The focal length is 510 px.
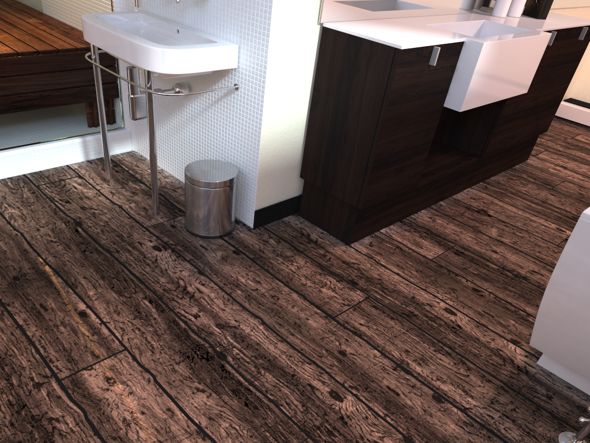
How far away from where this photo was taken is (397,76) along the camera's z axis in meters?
1.78

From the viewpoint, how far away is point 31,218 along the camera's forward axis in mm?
2160

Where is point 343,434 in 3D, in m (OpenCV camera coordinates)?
(0.14, 0.55, 1.45)

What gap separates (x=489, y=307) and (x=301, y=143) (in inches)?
40.1

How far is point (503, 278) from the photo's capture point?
2.16m

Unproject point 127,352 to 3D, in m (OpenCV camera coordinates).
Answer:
(-0.53, 0.35, 1.60)

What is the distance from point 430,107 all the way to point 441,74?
13 cm

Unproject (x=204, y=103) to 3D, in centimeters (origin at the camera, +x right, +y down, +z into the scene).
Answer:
(-39, -60, 220)

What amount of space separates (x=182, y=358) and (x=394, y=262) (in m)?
1.01

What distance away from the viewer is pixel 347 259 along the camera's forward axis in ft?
7.08

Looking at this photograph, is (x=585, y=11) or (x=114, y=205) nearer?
(x=114, y=205)

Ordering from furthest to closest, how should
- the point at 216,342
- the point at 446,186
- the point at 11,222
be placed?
the point at 446,186 → the point at 11,222 → the point at 216,342

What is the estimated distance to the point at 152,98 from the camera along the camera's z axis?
190 centimetres

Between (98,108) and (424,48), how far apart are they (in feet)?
4.54

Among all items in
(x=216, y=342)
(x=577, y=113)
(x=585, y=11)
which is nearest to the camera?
(x=216, y=342)

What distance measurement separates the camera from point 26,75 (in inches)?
89.8

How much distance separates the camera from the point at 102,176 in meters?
2.54

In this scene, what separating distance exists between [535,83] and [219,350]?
7.16ft

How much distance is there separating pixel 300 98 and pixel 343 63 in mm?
234

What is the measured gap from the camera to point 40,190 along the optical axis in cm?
236

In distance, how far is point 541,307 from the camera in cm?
152

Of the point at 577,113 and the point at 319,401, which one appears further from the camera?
the point at 577,113

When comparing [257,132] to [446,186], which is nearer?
[257,132]
